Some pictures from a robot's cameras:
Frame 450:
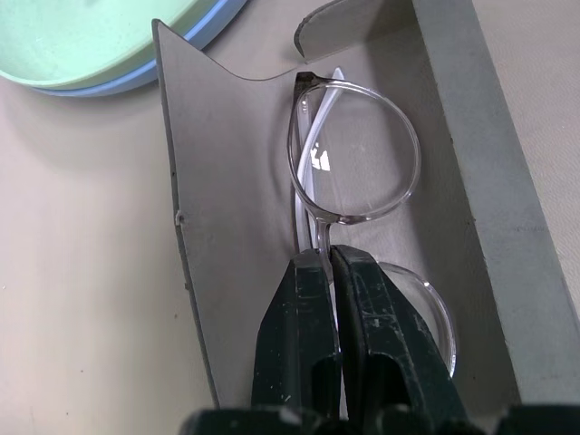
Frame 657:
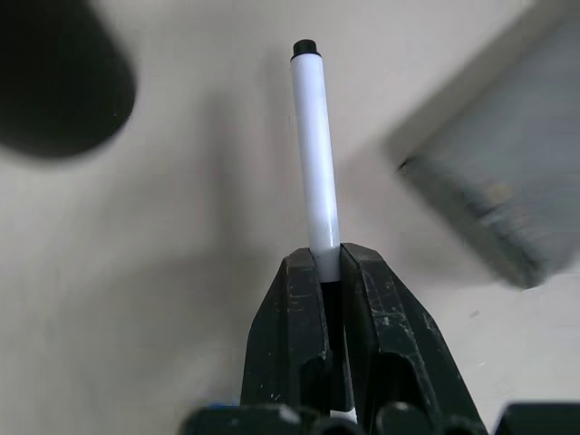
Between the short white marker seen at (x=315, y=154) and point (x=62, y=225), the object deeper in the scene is point (x=62, y=225).
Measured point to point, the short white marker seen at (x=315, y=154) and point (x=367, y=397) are 6.0 centimeters apart.
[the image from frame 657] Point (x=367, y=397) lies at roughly 6.4 centimeters from the camera.
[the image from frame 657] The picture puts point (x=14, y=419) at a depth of 12.1 centimeters.
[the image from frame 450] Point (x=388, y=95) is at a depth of 13.5 centimeters.
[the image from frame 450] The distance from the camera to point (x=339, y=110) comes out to 13.8 centimeters.
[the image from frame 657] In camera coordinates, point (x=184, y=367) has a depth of 12.3 centimeters.
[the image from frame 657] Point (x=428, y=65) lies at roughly 14.3 centimeters from the camera.
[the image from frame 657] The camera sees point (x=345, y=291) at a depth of 8.7 centimeters.
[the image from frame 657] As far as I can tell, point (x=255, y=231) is 13.3 centimeters from the camera.
